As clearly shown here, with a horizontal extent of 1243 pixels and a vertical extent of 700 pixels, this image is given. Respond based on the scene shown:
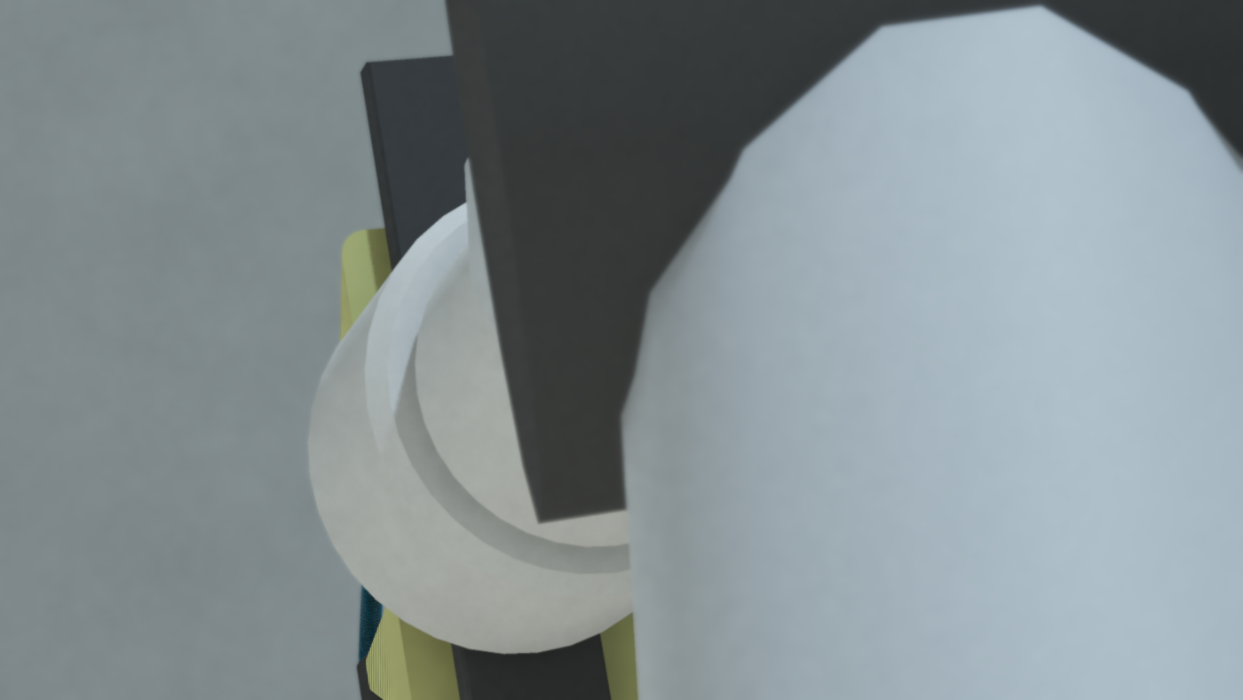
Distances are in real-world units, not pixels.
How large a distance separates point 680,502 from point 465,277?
15.8 cm

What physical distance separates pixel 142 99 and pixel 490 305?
52.54 inches

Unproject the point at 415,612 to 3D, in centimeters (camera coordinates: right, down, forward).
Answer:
(-3.0, 3.8, 56.2)

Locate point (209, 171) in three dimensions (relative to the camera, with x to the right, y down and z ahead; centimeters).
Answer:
(-18.8, -8.1, 175.4)

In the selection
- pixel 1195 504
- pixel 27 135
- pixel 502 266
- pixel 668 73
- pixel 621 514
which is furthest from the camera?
pixel 27 135

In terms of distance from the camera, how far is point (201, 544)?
1.69m

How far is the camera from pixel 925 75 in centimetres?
35.5

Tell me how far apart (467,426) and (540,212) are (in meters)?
0.15

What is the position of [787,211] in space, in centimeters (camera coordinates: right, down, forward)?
(1.5, -1.3, 35.2)

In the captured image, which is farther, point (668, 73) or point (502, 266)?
point (502, 266)

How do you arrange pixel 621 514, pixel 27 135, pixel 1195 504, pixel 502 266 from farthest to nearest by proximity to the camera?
pixel 27 135, pixel 621 514, pixel 502 266, pixel 1195 504

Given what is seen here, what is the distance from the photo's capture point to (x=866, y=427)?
0.33 m

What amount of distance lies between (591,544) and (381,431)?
0.108ft

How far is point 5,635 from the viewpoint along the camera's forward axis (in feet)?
5.48

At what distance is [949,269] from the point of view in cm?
34.1

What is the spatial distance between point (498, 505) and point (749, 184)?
0.17 m

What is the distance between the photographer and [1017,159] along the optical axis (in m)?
0.35

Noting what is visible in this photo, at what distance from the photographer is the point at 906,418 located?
33.2 cm

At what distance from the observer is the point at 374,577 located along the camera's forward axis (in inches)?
22.12

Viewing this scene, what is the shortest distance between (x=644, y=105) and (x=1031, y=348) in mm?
47

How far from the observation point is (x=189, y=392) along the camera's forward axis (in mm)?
1713

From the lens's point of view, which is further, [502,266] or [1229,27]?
[502,266]
